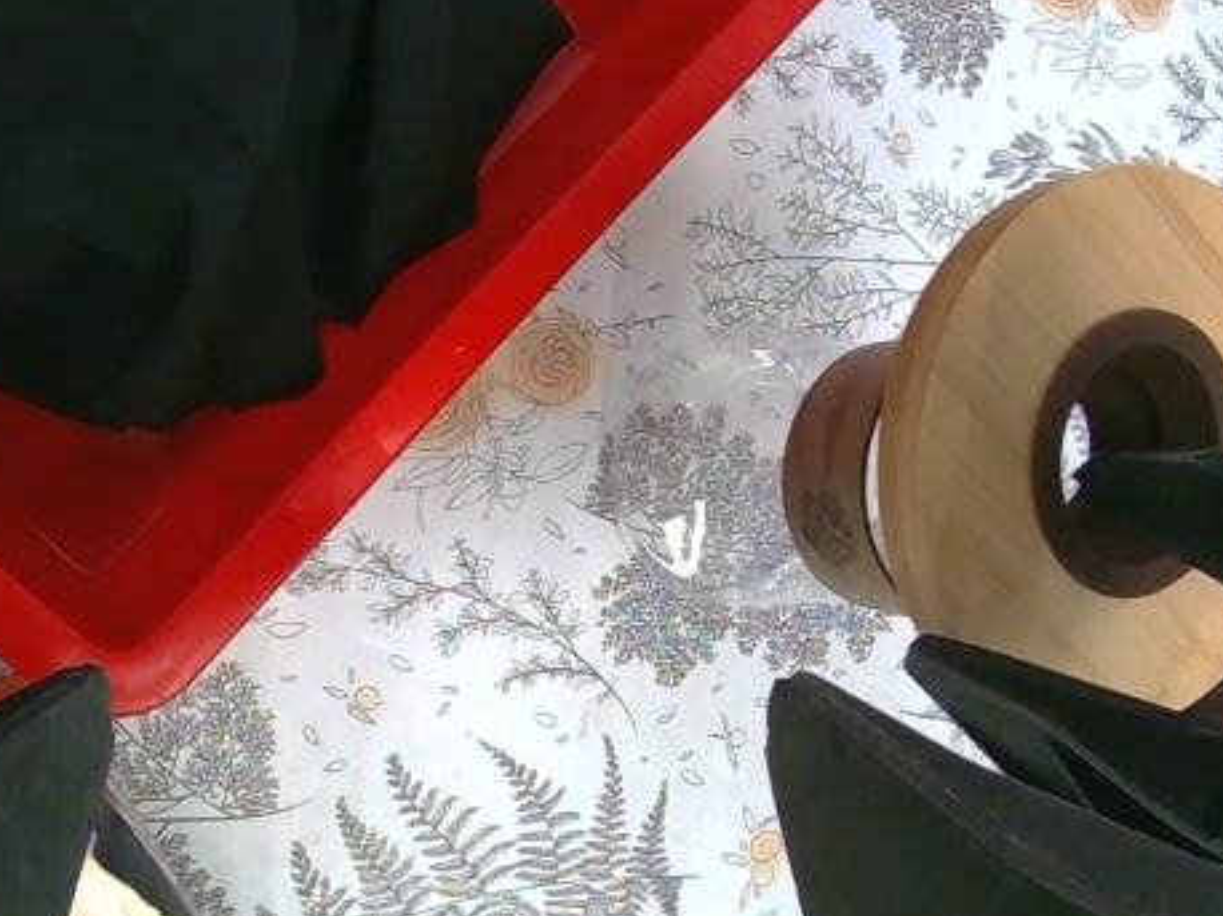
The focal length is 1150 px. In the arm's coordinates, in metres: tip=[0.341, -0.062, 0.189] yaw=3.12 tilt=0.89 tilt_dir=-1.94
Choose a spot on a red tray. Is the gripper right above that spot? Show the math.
Red tray: at (100, 543)
Spot straight below the gripper: (259, 604)
Offset right in the image ≈ -0.025 m
Offset up in the image ≈ 0.009 m
Image right, in the arm's axes = (cos(yaw), sin(yaw)) = (cos(3.12), sin(3.12)) = (-1.000, 0.022)
Image up, in the arm's axes = (-sin(yaw), cos(yaw)) = (-0.022, -1.000)
Move = offset right · image right + offset up · image up = -0.025 · (-1.000, 0.022) + 0.009 · (-0.022, -1.000) = (0.025, -0.010) m
New position = tip + move = (0.341, -0.062) + (0.025, -0.010) = (0.366, -0.072) m
Length of the move = √(0.025² + (-0.010)²) = 0.027 m
Lined up (within 0.02 m)? 0.027 ≥ 0.02, so no
